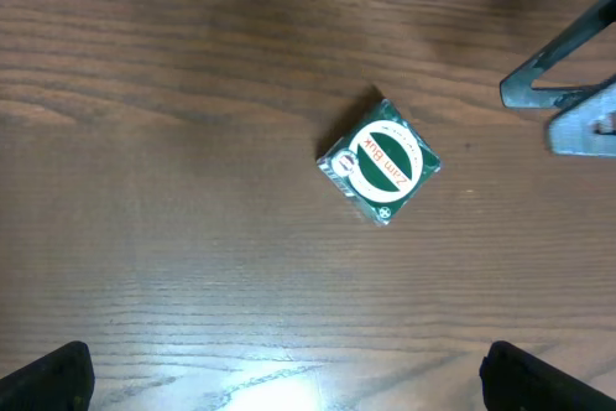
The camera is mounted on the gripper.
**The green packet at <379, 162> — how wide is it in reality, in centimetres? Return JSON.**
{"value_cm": 6.5}

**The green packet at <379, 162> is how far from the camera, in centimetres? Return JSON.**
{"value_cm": 27.6}

